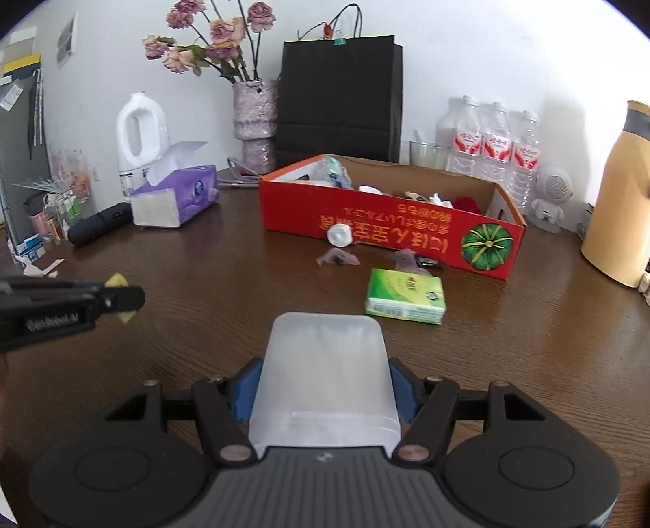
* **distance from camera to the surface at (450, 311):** 26 cm
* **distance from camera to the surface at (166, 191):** 38 cm
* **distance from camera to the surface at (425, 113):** 54 cm
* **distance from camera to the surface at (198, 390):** 8 cm
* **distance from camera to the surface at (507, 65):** 40 cm
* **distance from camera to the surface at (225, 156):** 81 cm
